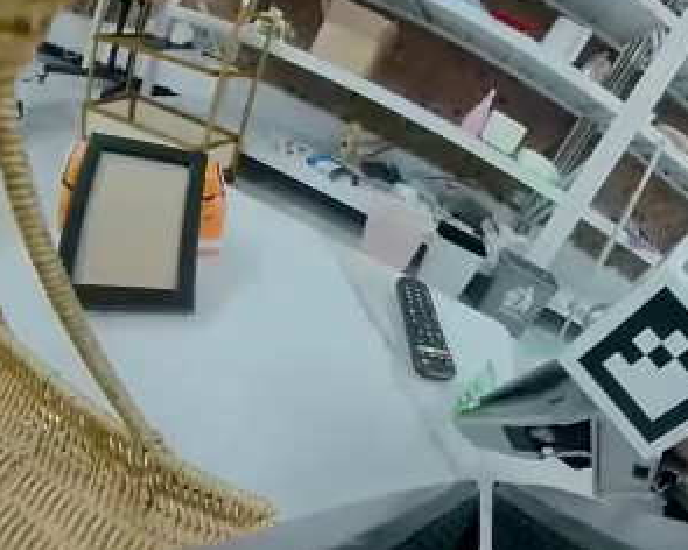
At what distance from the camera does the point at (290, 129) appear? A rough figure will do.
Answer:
82 in
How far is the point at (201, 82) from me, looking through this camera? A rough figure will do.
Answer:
84 in
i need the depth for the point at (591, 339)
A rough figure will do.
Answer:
5 in
